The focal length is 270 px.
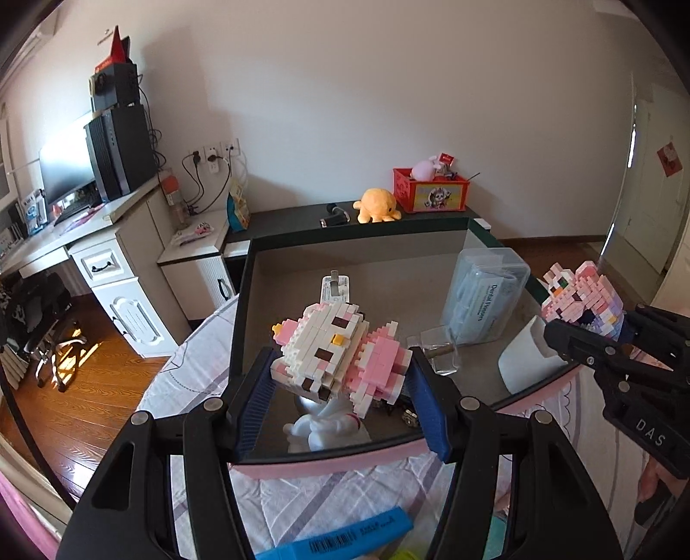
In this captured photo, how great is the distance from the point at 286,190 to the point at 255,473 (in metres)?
1.25

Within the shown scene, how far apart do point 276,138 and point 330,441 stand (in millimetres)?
1224

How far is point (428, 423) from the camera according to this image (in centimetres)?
7.9

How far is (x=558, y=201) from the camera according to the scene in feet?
4.86

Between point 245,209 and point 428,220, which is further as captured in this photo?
point 245,209

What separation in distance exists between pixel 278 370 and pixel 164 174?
4.223 feet

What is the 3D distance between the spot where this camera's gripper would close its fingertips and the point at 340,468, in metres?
0.09

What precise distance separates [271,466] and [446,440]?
106 mm

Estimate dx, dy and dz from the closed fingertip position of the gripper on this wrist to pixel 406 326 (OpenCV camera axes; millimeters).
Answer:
(65, 7, 117)

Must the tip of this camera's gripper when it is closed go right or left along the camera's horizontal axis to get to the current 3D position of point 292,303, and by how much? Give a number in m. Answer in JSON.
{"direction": "left", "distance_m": 0.049}

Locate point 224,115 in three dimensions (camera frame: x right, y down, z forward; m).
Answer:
(-0.515, -0.752, 0.934)

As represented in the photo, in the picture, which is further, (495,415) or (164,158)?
(164,158)

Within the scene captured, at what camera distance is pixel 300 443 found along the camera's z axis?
13.2 centimetres

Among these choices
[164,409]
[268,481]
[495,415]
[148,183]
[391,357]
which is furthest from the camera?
[148,183]

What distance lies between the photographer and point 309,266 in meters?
0.31

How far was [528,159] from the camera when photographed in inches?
49.57

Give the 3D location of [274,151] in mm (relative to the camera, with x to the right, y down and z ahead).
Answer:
(-297, -607, 1093)

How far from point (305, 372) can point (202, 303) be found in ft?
3.80

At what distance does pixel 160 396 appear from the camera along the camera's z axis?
0.19 metres

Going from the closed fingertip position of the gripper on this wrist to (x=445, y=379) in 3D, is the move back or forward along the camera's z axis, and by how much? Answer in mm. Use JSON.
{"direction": "back", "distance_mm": 42}

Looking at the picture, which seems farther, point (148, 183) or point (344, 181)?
point (344, 181)

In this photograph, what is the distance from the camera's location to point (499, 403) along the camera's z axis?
0.420 feet

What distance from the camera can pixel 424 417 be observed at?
0.272ft

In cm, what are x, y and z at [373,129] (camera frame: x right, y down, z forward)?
(16.4, -72.9, 109.9)

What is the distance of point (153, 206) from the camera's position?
0.88m

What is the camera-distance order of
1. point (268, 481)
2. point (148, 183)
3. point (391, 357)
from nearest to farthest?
point (391, 357)
point (268, 481)
point (148, 183)

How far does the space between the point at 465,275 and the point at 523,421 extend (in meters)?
0.14
